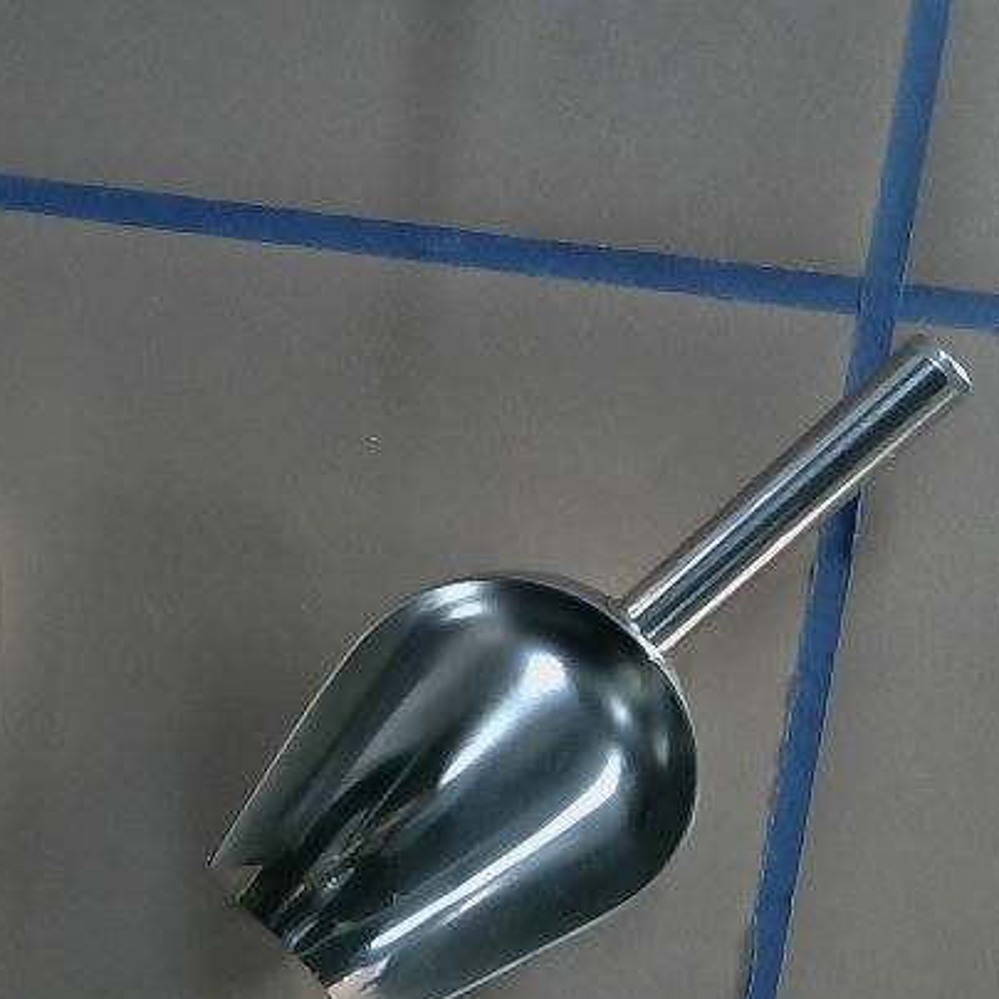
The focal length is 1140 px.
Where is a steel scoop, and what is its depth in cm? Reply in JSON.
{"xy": [485, 780], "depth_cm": 30.5}
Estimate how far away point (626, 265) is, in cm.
32.0
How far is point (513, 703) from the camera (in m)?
0.299
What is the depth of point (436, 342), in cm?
32.7
